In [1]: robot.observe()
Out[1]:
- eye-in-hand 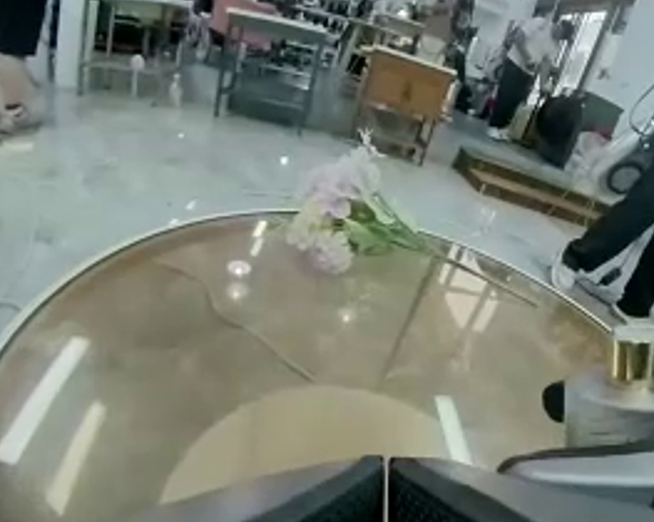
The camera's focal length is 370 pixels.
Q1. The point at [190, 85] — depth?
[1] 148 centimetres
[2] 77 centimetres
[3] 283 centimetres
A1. 3

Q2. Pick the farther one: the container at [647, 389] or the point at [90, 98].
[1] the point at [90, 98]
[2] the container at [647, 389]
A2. 1

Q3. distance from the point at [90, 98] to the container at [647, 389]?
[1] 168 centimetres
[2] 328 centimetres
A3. 2

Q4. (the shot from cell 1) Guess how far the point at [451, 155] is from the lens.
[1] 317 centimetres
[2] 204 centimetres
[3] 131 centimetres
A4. 1

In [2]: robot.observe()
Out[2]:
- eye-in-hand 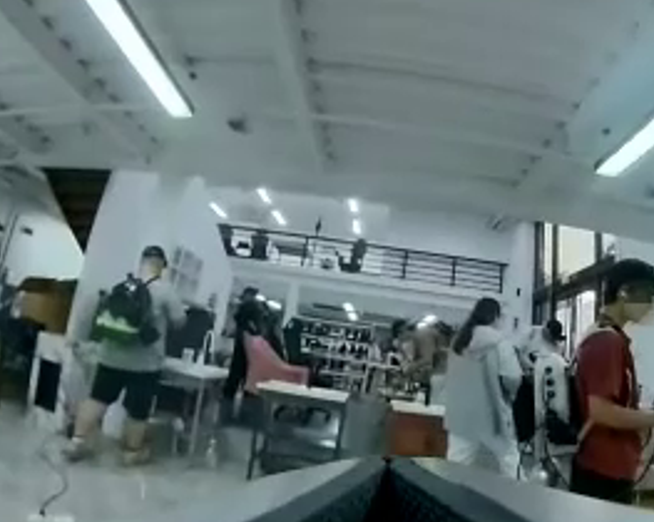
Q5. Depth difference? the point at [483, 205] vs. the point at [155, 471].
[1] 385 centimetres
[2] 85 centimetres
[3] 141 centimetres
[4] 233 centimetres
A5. 2

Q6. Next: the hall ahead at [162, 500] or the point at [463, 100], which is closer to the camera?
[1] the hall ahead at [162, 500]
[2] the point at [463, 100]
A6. 1

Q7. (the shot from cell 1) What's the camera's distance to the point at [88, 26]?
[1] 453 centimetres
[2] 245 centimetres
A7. 2

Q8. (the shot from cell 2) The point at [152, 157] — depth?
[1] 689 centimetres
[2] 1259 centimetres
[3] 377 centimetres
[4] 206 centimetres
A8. 3

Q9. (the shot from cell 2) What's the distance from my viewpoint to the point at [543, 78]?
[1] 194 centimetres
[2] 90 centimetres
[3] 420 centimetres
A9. 1

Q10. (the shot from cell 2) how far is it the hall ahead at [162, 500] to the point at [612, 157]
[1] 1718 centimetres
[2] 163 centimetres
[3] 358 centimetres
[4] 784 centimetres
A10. 3

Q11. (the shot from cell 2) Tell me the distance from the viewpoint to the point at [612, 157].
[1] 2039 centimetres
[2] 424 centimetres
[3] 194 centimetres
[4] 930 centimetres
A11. 3

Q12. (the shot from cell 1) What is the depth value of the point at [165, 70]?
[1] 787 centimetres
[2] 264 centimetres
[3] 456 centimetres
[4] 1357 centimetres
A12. 2

